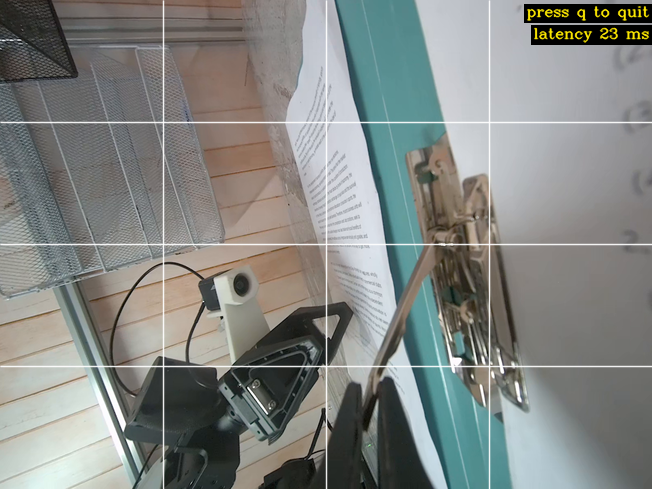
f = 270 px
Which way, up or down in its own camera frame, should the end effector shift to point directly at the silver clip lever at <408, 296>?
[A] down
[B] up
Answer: [B]
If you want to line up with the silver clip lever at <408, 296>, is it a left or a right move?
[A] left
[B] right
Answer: [B]
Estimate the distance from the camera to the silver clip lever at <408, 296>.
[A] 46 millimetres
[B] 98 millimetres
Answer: [B]
